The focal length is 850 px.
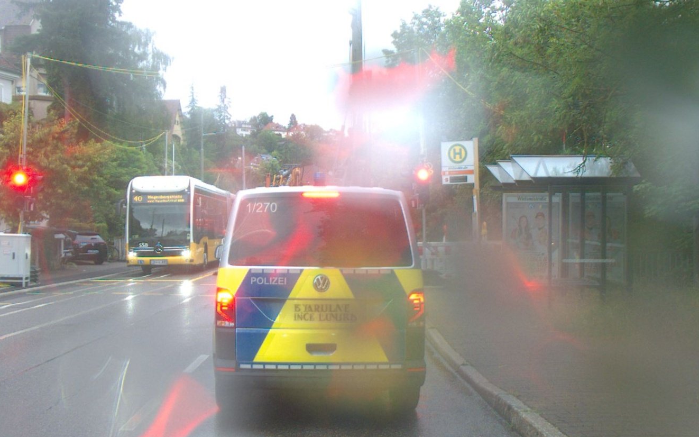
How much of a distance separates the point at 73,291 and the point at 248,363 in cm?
1601

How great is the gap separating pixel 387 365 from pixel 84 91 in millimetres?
40886

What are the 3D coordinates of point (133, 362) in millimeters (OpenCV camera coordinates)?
(-2626, 1669, 10221)

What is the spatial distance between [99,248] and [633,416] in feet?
104

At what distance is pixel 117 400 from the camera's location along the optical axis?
7868mm

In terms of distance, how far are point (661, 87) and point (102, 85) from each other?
35.7 meters

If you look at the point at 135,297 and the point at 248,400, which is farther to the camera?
the point at 135,297

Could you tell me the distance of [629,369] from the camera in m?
9.58

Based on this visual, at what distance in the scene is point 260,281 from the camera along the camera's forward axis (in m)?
6.98

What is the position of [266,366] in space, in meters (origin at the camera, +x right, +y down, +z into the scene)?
(-0.68, 1.15, 6.92)

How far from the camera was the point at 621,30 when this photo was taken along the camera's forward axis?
13.0m

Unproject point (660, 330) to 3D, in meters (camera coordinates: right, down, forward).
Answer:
(4.14, 1.43, 11.61)

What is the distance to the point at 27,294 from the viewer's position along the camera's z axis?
20768 mm

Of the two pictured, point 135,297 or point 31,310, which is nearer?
point 31,310

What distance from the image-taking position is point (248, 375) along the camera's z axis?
690 centimetres

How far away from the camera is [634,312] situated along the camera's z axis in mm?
12722

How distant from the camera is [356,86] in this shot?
192 ft

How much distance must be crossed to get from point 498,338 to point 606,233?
8087 mm

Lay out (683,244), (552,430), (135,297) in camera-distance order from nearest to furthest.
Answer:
(552,430)
(135,297)
(683,244)

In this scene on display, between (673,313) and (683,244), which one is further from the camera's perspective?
(683,244)

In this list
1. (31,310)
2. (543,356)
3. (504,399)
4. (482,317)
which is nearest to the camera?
(504,399)

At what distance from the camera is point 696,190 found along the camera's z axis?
18.6 m

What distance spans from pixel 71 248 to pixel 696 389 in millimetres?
29695
